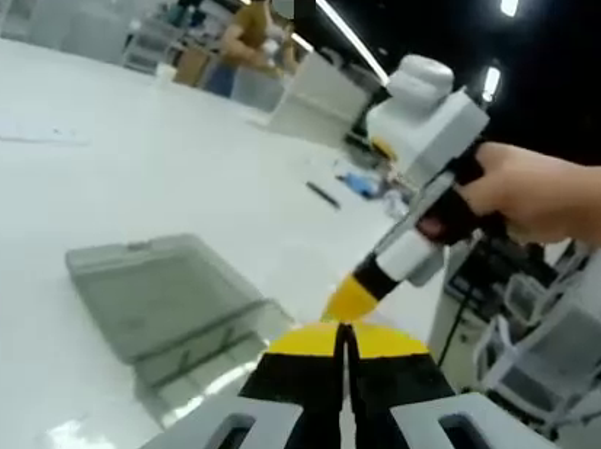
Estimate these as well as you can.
> Please tell me the depth of the surface at column 527, row 50 as seen from the camera. Answer in millimetres. Leave out the unit.
2400
> Out of the surface at column 203, row 388 and the surface at column 556, row 253, which one is the farther away?
surface at column 556, row 253
> Quick one: depth of the surface at column 192, row 384? Answer in millimetres. Leave out the unit.
219
> ok so the surface at column 440, row 170 and the surface at column 175, row 382, which one is further away from the camera in this shot
surface at column 175, row 382
> Does the surface at column 495, row 175 lie beyond 70 mm of the camera? Yes or no?
yes
